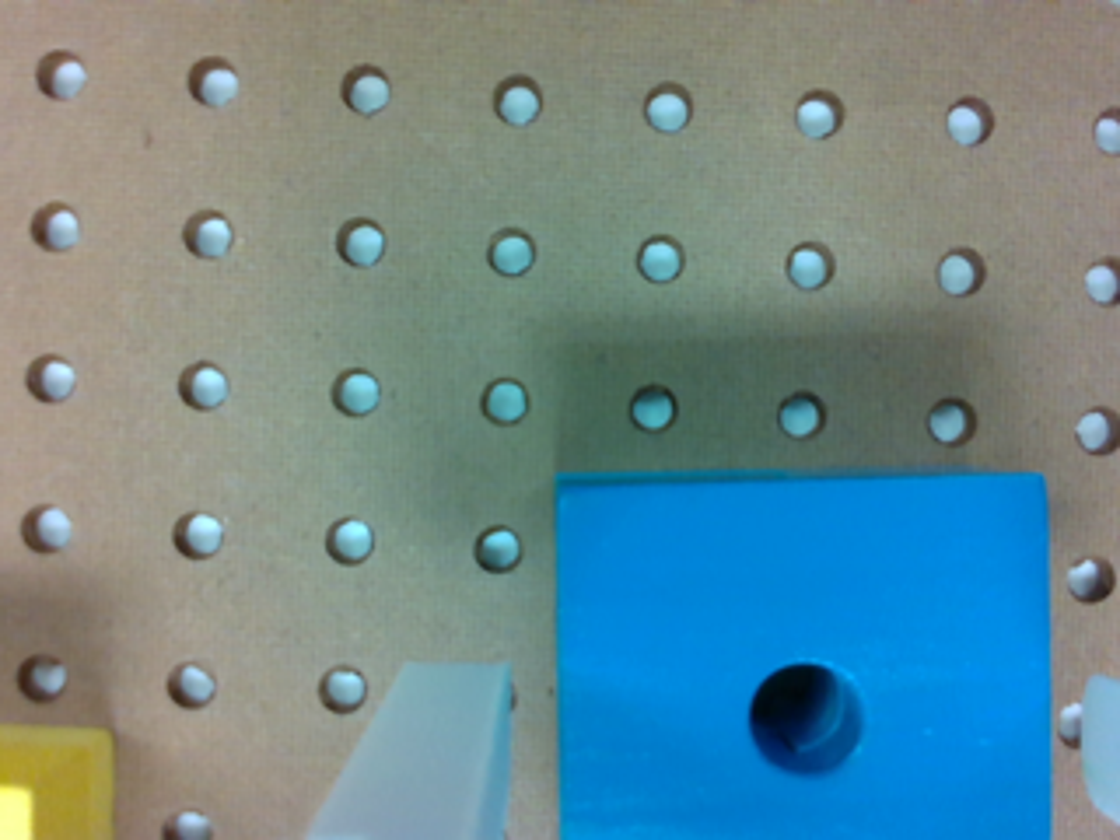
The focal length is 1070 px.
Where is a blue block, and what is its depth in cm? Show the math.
Position in the image: (894, 596)
Edges: (561, 658), (1048, 658)
Span in pixels = 1048 - 561 = 487 px
Real span: about 6.9 cm
Distance = focal length * real span / span in pixels = 1070 * 6.9 / 487 = 15.2 cm
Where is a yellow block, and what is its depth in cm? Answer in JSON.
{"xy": [57, 768], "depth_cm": 16.3}
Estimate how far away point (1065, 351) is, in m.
0.18
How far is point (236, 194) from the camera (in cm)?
18.1
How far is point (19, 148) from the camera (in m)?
0.18
